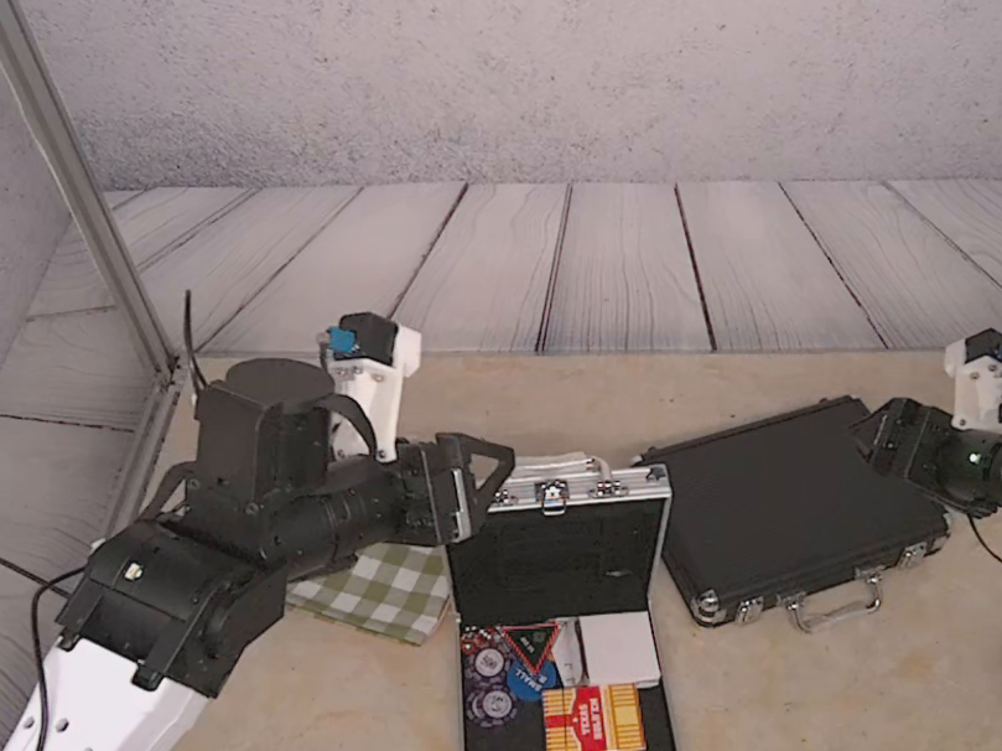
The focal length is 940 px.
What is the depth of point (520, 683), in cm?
91.8
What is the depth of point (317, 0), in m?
0.922
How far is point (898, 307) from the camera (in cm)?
122.5
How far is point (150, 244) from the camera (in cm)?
114.1
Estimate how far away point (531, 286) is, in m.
1.186
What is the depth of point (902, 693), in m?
0.938
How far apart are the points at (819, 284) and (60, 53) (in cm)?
89.6
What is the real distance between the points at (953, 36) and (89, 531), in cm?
109.5
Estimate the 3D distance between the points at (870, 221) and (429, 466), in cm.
76.6
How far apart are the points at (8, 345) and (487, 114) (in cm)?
54.8
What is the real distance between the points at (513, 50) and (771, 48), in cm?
26.3
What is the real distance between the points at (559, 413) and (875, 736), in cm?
52.2
